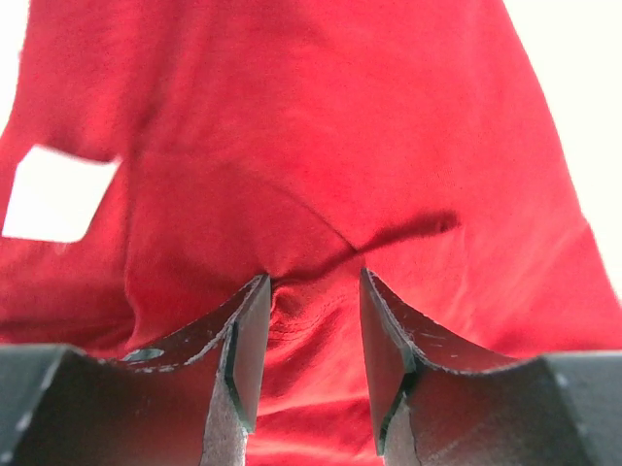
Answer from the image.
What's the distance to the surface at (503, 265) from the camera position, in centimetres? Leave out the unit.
18.8
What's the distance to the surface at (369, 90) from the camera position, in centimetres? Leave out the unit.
13.6
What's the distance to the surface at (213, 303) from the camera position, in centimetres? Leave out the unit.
14.6
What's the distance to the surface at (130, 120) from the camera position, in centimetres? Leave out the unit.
11.9
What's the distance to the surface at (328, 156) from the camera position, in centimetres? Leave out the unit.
14.0
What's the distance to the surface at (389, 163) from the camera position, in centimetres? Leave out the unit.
14.9
